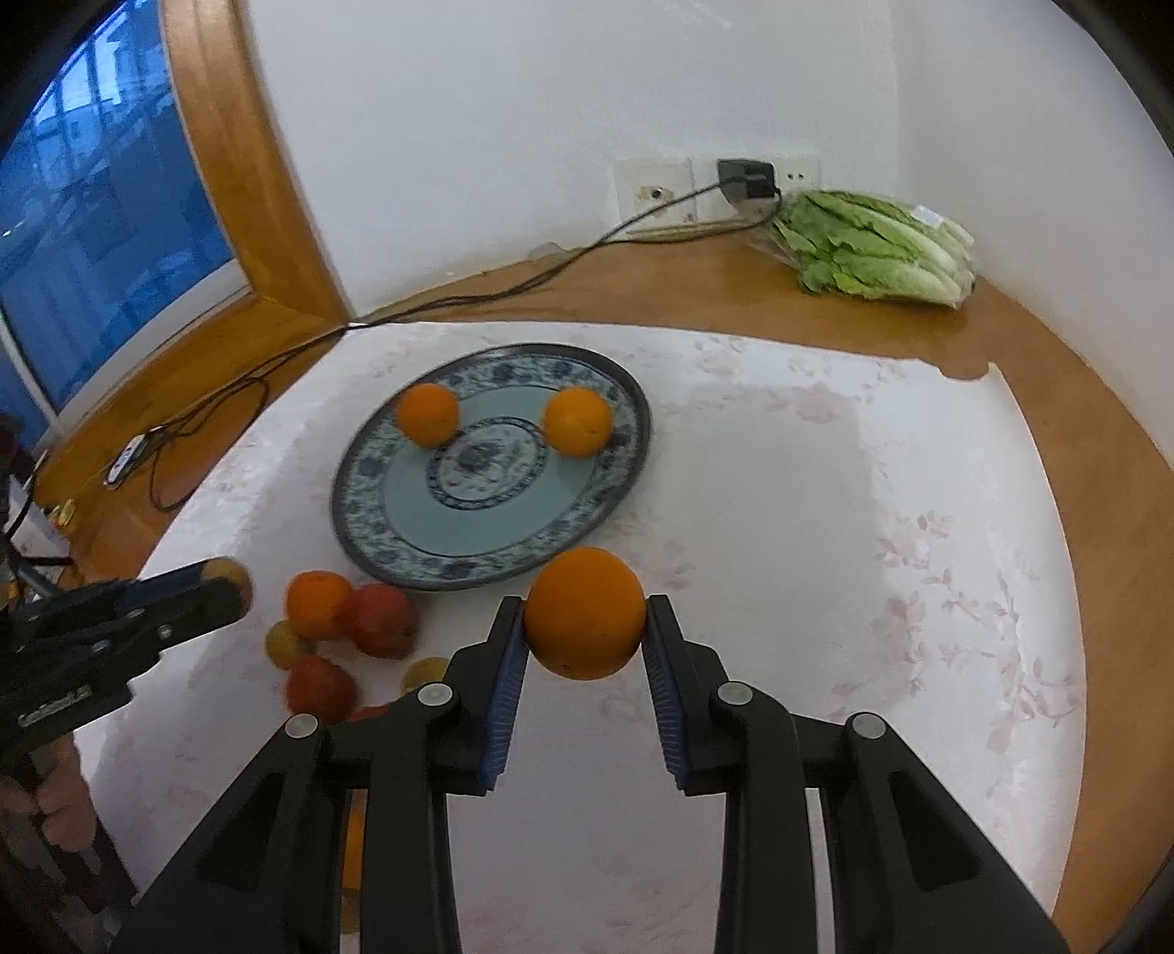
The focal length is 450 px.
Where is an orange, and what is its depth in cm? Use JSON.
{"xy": [585, 604], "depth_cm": 10.2}
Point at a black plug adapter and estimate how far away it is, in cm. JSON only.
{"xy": [743, 180], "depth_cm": 35.9}
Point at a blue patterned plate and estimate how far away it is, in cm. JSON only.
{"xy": [483, 508], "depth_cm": 21.7}
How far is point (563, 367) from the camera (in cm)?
27.0
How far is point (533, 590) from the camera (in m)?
0.11
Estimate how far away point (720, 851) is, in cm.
11.0
